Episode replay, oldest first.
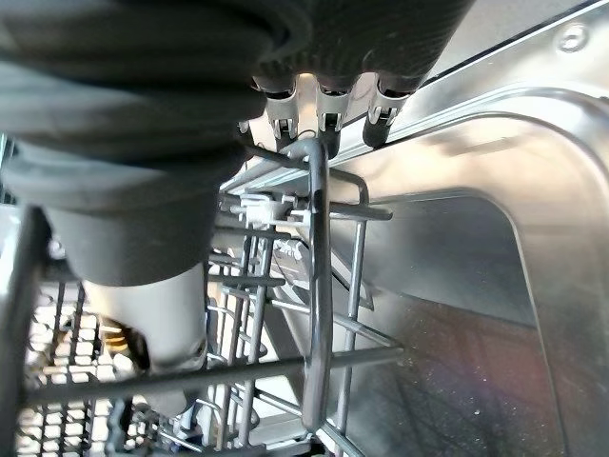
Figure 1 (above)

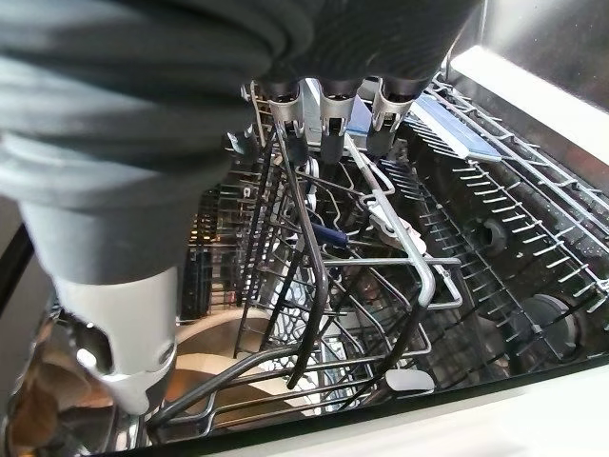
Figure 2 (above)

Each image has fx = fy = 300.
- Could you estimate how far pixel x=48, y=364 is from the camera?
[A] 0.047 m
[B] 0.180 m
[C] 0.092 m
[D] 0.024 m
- [B] 0.180 m
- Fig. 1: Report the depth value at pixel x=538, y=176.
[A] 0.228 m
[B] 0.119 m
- [B] 0.119 m
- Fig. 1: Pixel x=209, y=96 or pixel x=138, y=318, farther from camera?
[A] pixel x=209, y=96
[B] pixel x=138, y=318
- [B] pixel x=138, y=318
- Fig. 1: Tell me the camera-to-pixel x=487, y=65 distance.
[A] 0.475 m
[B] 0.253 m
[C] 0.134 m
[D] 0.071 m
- [C] 0.134 m
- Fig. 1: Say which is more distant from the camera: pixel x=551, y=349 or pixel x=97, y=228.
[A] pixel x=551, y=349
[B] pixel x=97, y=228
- [A] pixel x=551, y=349
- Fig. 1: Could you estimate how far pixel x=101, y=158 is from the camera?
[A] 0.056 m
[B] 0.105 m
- [A] 0.056 m
